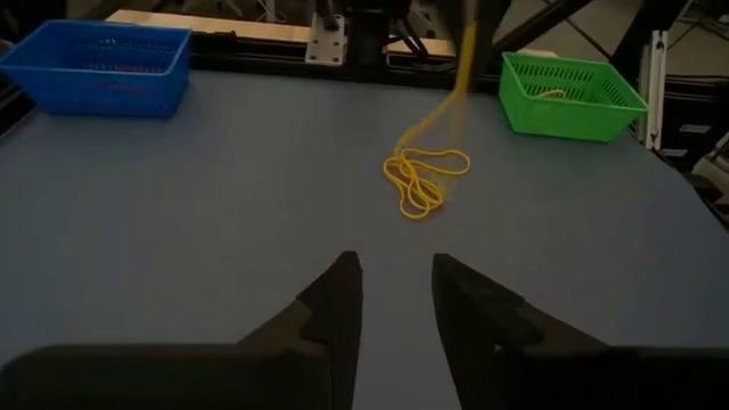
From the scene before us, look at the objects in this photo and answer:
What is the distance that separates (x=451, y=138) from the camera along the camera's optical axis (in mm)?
432

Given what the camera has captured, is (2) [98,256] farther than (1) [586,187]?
No

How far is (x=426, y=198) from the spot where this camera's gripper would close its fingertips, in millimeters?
244

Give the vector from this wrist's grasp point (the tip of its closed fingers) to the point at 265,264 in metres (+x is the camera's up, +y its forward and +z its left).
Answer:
(-0.024, 0.172, 0.087)

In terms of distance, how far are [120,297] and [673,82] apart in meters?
0.776

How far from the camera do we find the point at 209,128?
0.395 metres

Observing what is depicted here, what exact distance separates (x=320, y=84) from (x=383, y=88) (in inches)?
3.32

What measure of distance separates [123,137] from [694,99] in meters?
0.768

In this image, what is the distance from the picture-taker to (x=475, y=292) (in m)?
0.080

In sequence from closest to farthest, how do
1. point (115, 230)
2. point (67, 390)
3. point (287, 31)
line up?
point (67, 390) < point (115, 230) < point (287, 31)

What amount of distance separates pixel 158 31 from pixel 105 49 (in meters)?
0.067

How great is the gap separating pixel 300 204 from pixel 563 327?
0.929ft

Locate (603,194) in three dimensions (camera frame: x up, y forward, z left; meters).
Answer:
(0.016, 0.390, -0.251)

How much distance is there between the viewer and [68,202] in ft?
0.995

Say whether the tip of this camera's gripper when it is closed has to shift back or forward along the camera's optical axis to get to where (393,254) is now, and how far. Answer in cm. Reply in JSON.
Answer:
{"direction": "forward", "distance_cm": 19.2}

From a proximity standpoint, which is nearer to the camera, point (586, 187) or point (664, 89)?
point (586, 187)

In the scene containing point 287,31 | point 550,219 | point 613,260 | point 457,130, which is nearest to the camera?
point 613,260

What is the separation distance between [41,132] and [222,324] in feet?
0.967

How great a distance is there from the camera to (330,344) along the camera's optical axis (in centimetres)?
6.0

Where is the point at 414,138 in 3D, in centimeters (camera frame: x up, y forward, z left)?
(8.1, 42.3, -5.4)

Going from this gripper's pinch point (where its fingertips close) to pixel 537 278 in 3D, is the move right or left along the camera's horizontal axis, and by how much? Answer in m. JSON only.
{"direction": "right", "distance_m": 0.129}

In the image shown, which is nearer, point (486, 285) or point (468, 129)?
point (486, 285)

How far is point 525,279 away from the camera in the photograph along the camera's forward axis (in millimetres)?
299

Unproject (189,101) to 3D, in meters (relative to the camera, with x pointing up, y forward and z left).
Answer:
(0.124, 0.426, 0.206)

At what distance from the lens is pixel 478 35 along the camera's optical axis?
0.660 ft

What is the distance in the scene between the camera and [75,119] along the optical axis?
380 millimetres

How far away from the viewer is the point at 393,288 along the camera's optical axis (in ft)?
0.914
